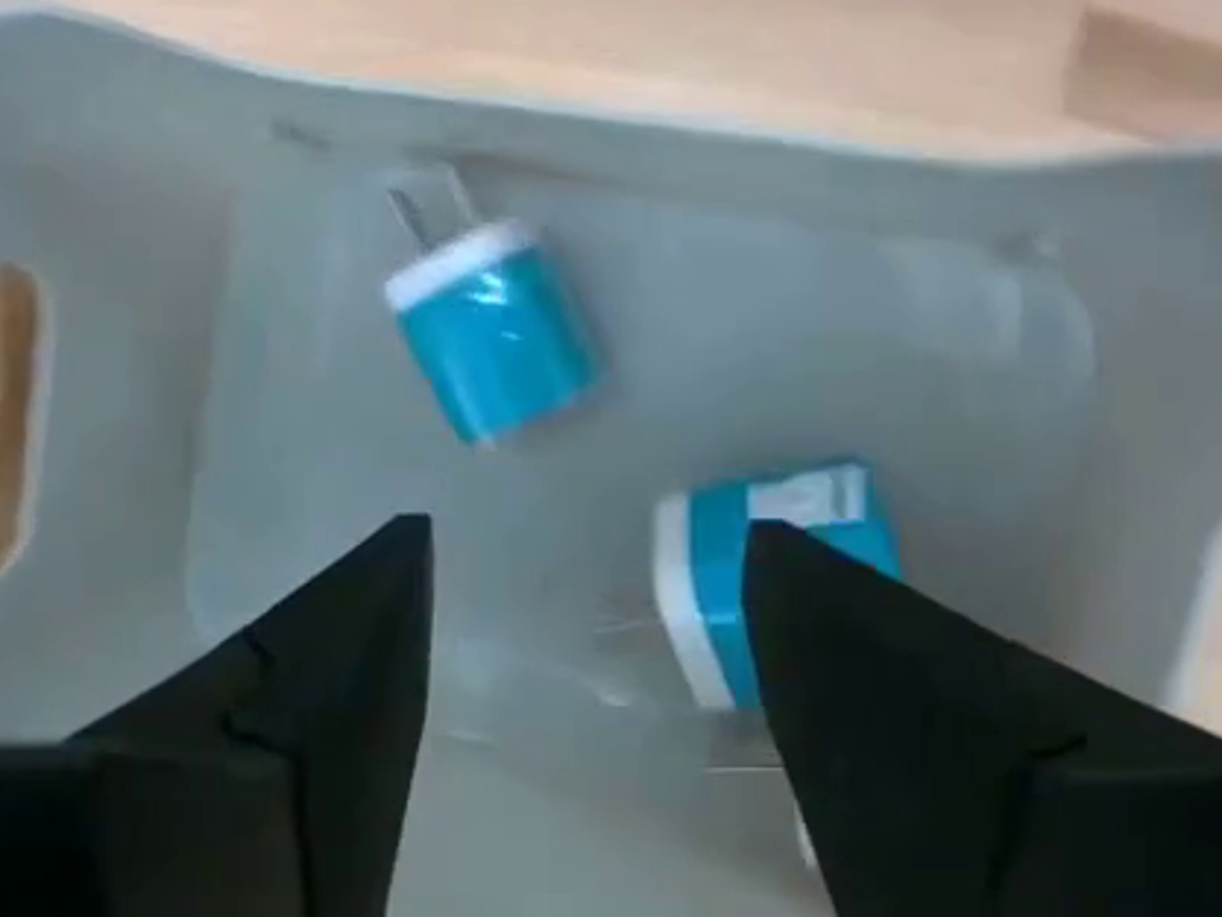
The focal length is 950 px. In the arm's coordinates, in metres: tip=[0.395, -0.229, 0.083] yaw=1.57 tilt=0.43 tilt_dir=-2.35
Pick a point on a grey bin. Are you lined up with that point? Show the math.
Grey bin: pixel (1109, 341)
Spot straight below the gripper: (689, 460)
Error right in the image ≈ 0.072 m
Error up in the image ≈ 0.025 m
Image right, in the arm's axes = (cos(yaw), sin(yaw)) = (cos(1.57), sin(1.57)) = (0.001, 1.000)
Image up, in the arm's axes = (-sin(yaw), cos(yaw)) = (-1.000, 0.001)
Move = error right × image right + error up × image up = 0.072 × (0.001, 1.000) + 0.025 × (-1.000, 0.001) = (-0.025, 0.072) m
Goal = tip + move = (0.395, -0.229) + (-0.025, 0.072) = (0.370, -0.157) m
Distance to move = √((-0.025)² + 0.072²) = 0.076 m
Lined up (within 0.02 m)? 0.076 ≥ 0.02, so no
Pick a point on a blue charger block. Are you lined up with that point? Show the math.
Blue charger block: pixel (824, 496)
Spot straight below the gripper: (689, 460)
Error right in the image ≈ 0.026 m
Error up in the image ≈ -0.002 m
Image right, in the arm's axes = (cos(yaw), sin(yaw)) = (cos(1.57), sin(1.57)) = (0.001, 1.000)
Image up, in the arm's axes = (-sin(yaw), cos(yaw)) = (-1.000, 0.001)
Move = error right × image right + error up × image up = 0.026 × (0.001, 1.000) + (-0.002) × (-1.000, 0.001) = (0.002, 0.026) m
Goal = tip + move = (0.395, -0.229) + (0.002, 0.026) = (0.397, -0.203) m
Distance to move = √(0.002² + 0.026²) = 0.026 m
Lined up (within 0.02 m)? 0.026 ≥ 0.02, so no
